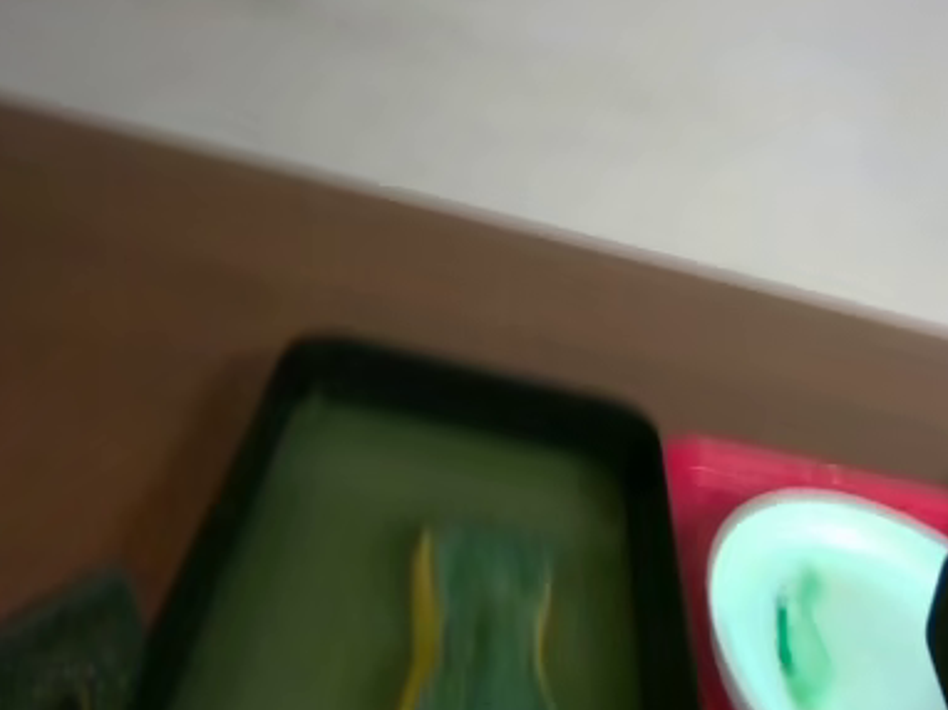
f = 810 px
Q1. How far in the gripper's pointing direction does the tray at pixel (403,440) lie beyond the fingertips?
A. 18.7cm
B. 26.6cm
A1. B

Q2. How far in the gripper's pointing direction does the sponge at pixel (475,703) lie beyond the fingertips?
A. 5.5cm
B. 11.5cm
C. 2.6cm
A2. B

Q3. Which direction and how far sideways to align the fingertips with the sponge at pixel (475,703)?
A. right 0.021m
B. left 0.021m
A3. B

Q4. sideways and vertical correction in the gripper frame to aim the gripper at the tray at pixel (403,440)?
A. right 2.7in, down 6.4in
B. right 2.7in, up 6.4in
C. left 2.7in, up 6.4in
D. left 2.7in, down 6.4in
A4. D

